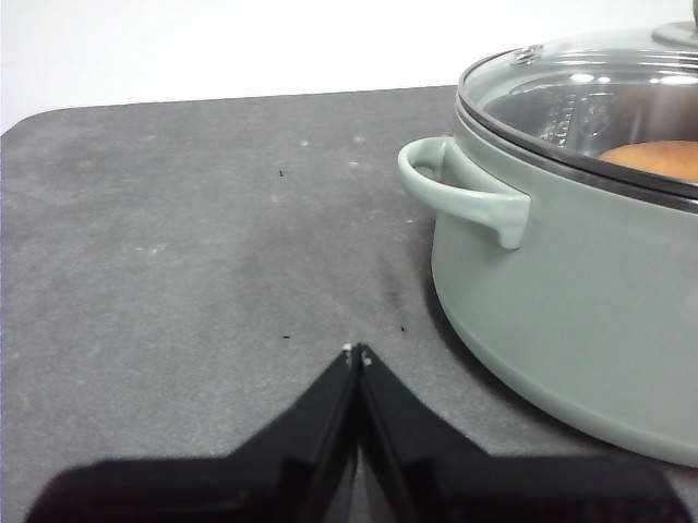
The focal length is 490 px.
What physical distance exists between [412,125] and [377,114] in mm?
61

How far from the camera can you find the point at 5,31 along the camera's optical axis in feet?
2.094

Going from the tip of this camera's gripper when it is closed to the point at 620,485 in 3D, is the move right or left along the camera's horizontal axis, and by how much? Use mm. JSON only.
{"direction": "right", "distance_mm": 28}

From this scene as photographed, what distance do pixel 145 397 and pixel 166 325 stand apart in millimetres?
58

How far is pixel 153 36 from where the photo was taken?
0.663m

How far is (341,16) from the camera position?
68.1cm

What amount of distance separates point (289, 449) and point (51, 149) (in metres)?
0.618

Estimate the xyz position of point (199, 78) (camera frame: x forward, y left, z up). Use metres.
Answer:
(0.699, 0.222, 0.258)

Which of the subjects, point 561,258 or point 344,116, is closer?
point 561,258

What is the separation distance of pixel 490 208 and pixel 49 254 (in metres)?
0.351

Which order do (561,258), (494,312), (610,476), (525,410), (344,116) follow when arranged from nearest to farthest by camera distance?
(610,476)
(561,258)
(494,312)
(525,410)
(344,116)

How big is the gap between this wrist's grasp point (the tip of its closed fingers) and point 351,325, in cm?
18.3

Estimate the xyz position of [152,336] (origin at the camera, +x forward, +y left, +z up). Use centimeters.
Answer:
(30.9, 12.8, -4.6)

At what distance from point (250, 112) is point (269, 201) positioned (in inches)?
10.21

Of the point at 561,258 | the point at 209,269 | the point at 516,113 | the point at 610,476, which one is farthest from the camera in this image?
the point at 209,269

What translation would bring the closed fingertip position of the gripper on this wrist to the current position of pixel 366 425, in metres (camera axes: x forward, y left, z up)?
(-0.029, -0.002, -0.007)

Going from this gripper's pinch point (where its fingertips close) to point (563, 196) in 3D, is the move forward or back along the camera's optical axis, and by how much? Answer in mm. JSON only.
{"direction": "forward", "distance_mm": 52}

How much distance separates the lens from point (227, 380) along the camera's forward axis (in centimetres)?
27.9

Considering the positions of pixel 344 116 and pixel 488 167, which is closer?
pixel 488 167

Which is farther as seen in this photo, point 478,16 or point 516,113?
point 478,16

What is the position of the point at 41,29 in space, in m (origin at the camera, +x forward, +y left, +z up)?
(0.644, 0.410, 0.303)

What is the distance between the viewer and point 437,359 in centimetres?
28.9

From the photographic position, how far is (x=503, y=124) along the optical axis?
20.6 cm

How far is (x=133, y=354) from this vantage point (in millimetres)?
297

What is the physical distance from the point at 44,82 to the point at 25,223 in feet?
1.166

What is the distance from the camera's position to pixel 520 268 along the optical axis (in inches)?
8.30

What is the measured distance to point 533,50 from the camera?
31.8 centimetres
